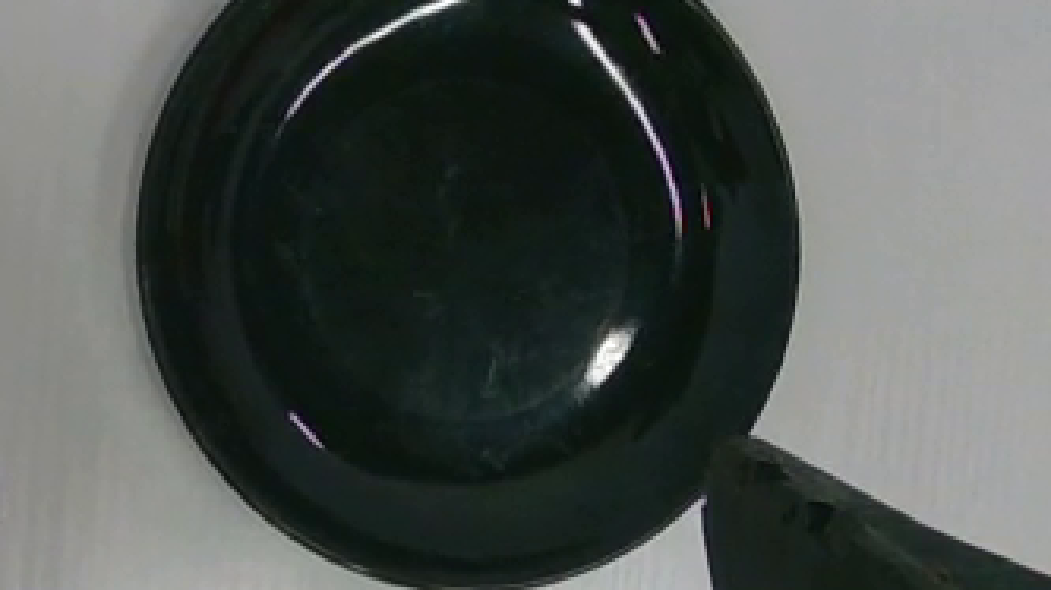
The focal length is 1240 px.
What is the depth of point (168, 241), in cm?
24.6
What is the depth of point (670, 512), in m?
0.271
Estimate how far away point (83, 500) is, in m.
0.263
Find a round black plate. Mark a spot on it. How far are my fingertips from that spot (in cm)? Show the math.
Where the fingertips would meet: at (341, 468), depth ≈ 14.9 cm
Round black plate: at (468, 247), depth ≈ 27.2 cm
Forward = object depth - fingertip depth = 27.2 - 14.9 = 12.3 cm
Right of the fingertips ≈ 2.5 cm
Down from the fingertips ≈ -3.3 cm
Total distance = sqrt(forward^2 + right^2 + down^2) = sqrt(12.3^2 + 2.5^2 + (-3.3)^2) = 13.0 cm
